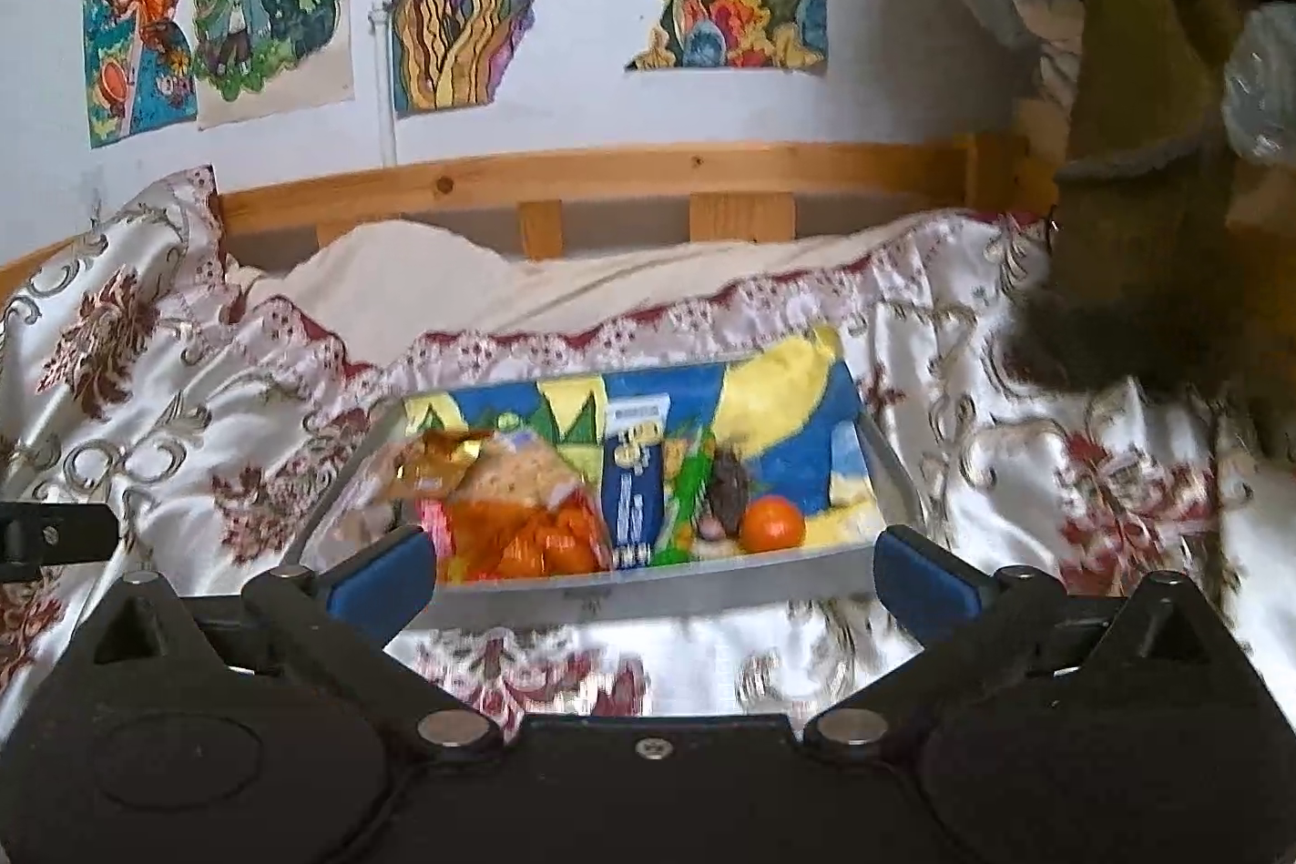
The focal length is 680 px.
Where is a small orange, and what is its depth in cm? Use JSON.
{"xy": [770, 522], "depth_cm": 35.1}
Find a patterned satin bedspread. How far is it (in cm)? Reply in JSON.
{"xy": [127, 382], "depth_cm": 51.9}
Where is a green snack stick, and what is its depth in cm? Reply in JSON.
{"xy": [674, 546], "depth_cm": 35.0}
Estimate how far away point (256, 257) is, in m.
0.77
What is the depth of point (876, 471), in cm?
39.0
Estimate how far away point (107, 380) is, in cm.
49.0
